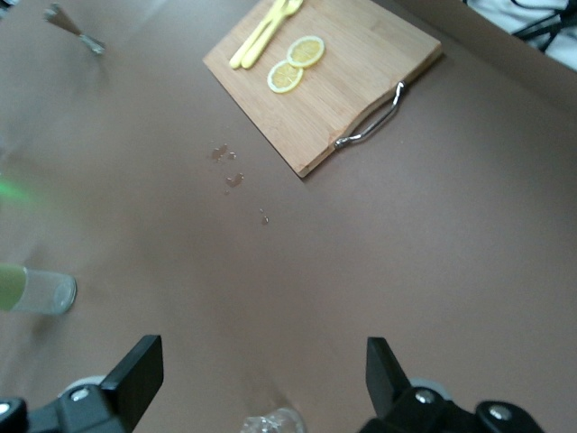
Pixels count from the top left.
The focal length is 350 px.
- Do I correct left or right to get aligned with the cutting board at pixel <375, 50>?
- For alignment with the cutting board at pixel <375, 50>, the direction of travel is right.
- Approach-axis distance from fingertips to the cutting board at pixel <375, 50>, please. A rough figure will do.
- Measured along the approach axis, the fingertips are short of the cutting board at pixel <375, 50> by 13 in.
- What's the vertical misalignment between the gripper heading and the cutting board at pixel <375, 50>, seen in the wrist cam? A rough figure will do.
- The TCP, moving up or down in the tool frame to center on the cutting board at pixel <375, 50>, needs to go 10 in up.
